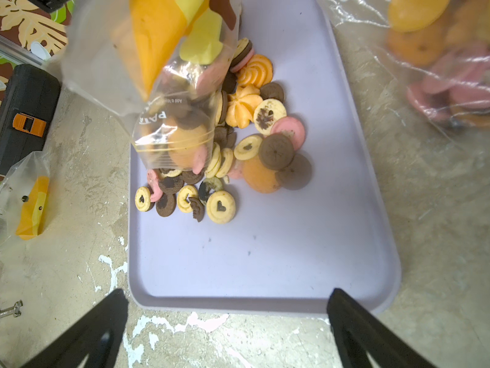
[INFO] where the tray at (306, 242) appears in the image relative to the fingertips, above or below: above
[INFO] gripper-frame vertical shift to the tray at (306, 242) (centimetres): down: 2.8
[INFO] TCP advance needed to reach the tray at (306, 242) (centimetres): 7.0
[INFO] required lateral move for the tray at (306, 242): right
